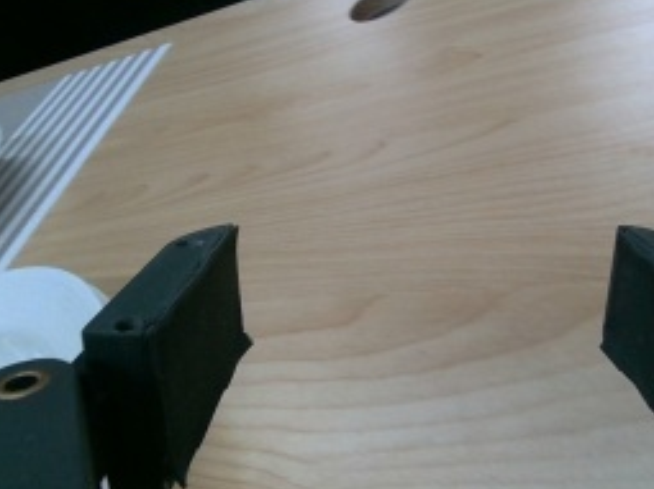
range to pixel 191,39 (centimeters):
51.5
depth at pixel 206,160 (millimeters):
359
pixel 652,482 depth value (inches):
5.6
